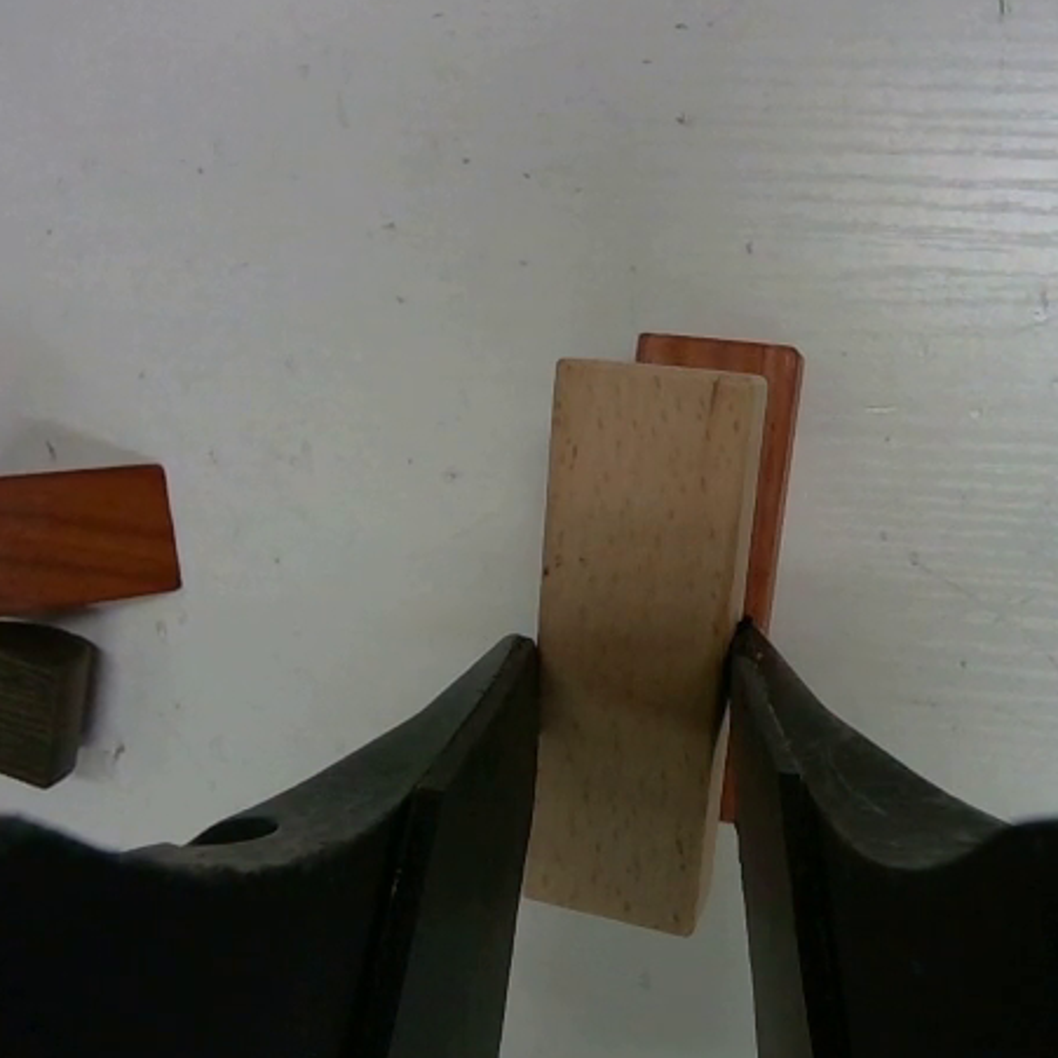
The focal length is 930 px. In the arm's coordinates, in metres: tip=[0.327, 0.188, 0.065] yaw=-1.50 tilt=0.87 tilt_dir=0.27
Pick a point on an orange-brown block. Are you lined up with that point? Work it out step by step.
Orange-brown block: at (787, 371)
Where the gripper would land if it went straight down: (635, 651)
Error right in the image ≈ 0.022 m
Error up in the image ≈ 0.048 m
Image right, in the arm's axes = (cos(yaw), sin(yaw)) = (cos(-1.50), sin(-1.50)) = (0.071, -0.997)
Image up, in the arm's axes = (-sin(yaw), cos(yaw)) = (0.997, 0.071)
Move = error right · image right + error up · image up = 0.022 · (0.071, -0.997) + 0.048 · (0.997, 0.071) = (0.049, -0.019) m
Goal = tip + move = (0.327, 0.188) + (0.049, -0.019) = (0.376, 0.169) m
Distance to move = √(0.049² + (-0.019)²) = 0.053 m
Lined up (within 0.02 m)? 0.053 ≥ 0.02, so no
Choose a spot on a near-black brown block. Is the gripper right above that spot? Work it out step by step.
Near-black brown block: at (10, 700)
Where the gripper would land if it went straight down: (635, 651)
Error right in the image ≈ -0.151 m
Error up in the image ≈ -0.018 m
Image right, in the arm's axes = (cos(yaw), sin(yaw)) = (cos(-1.50), sin(-1.50)) = (0.071, -0.997)
Image up, in the arm's axes = (-sin(yaw), cos(yaw)) = (0.997, 0.071)
Move = error right · image right + error up · image up = -0.151 · (0.071, -0.997) + (-0.018) · (0.997, 0.071) = (-0.029, 0.149) m
Goal = tip + move = (0.327, 0.188) + (-0.029, 0.149) = (0.298, 0.337) m
Distance to move = √((-0.029)² + 0.149²) = 0.152 m
Lined up (within 0.02 m)? 0.152 ≥ 0.02, so no
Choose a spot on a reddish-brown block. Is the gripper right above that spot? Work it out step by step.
Reddish-brown block: at (66, 538)
Where the gripper would land if it went straight down: (635, 651)
Error right in the image ≈ -0.135 m
Error up in the image ≈ 0.018 m
Image right, in the arm's axes = (cos(yaw), sin(yaw)) = (cos(-1.50), sin(-1.50)) = (0.071, -0.997)
Image up, in the arm's axes = (-sin(yaw), cos(yaw)) = (0.997, 0.071)
Move = error right · image right + error up · image up = -0.135 · (0.071, -0.997) + 0.018 · (0.997, 0.071) = (0.008, 0.136) m
Goal = tip + move = (0.327, 0.188) + (0.008, 0.136) = (0.335, 0.324) m
Distance to move = √(0.008² + 0.136²) = 0.136 m
Lined up (within 0.02 m)? 0.136 ≥ 0.02, so no
